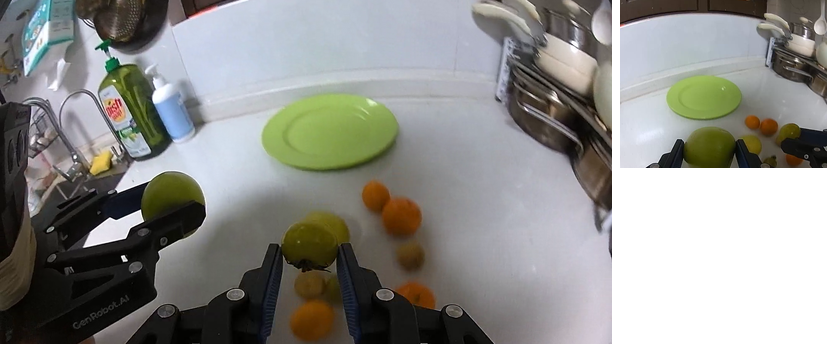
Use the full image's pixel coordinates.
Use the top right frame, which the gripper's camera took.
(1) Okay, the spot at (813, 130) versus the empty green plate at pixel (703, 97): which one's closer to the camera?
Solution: The spot at (813, 130)
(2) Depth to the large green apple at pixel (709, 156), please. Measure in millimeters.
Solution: 83mm
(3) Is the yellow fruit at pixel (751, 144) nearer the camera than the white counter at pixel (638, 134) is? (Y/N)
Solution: Y
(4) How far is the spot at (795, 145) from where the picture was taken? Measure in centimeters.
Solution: 11.4cm
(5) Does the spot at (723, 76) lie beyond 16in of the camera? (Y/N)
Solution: Y
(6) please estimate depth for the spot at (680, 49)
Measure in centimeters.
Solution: 42.2cm
